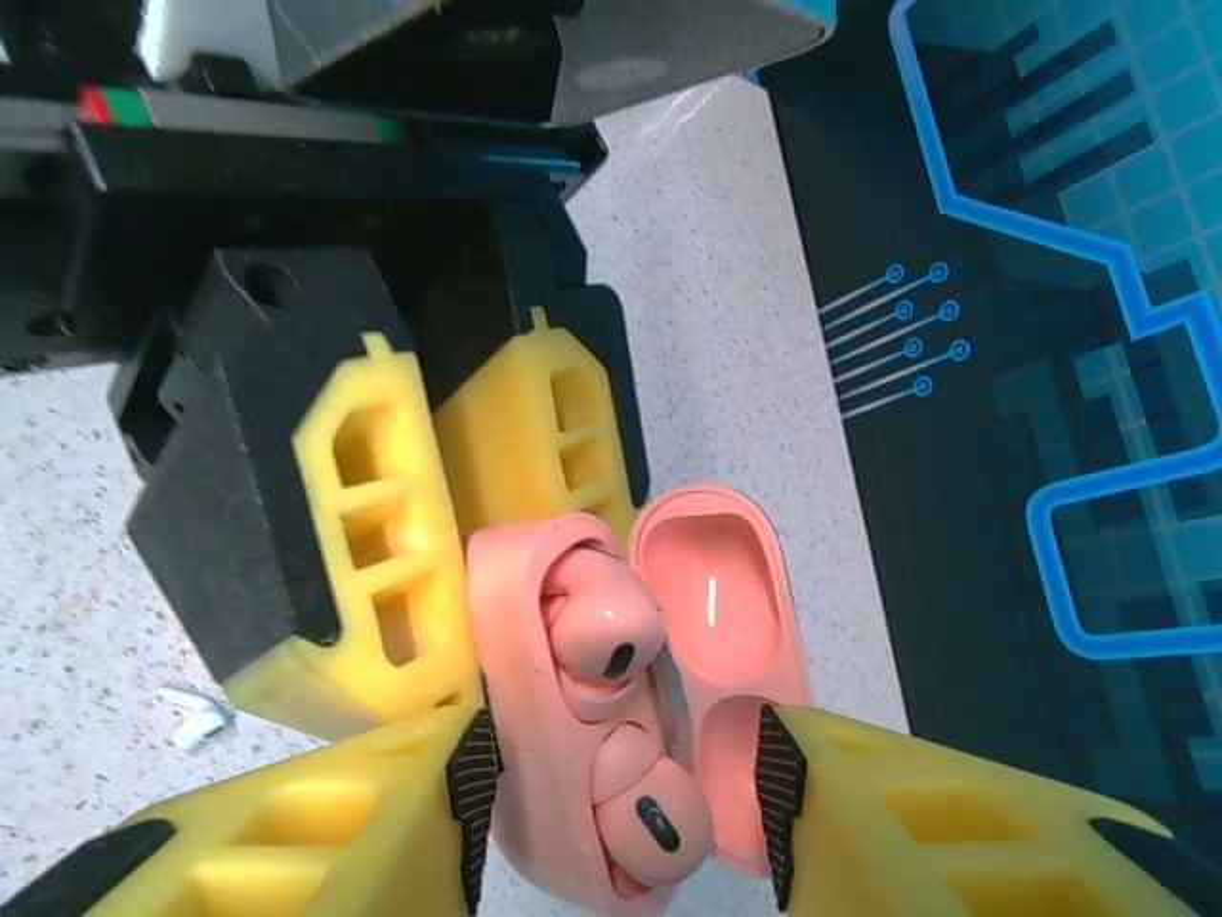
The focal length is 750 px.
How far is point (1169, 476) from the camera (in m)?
0.514
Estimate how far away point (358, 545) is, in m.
0.097
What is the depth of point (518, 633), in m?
0.099
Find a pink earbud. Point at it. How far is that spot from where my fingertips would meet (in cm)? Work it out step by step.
Where the fingertips would meet: at (624, 744), depth ≈ 9.3 cm
Pink earbud: at (652, 810), depth ≈ 10.0 cm
Forward = object depth - fingertip depth = 10.0 - 9.3 = 0.7 cm
Right of the fingertips ≈ 0.4 cm
Down from the fingertips ≈ 1.2 cm
Total distance = √(forward² + right² + down²) = √(0.7² + 0.4² + 1.2²) = 1.4 cm
